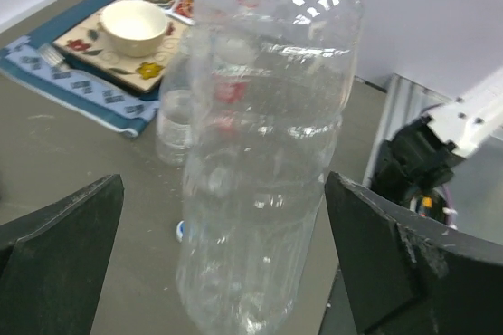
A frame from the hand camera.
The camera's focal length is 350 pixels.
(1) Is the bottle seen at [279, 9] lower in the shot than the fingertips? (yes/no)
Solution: No
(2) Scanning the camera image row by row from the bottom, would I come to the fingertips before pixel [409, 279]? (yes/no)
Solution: No
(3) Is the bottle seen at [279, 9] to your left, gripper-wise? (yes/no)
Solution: No
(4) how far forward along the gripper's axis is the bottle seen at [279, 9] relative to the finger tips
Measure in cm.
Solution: 1.7
